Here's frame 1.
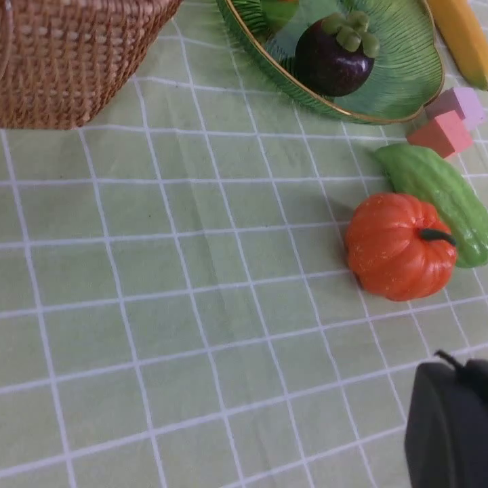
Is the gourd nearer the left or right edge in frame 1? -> right
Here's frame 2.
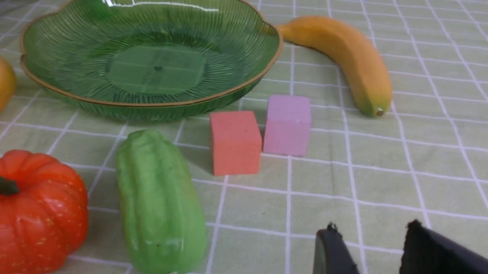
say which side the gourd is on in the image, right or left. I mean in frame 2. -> left
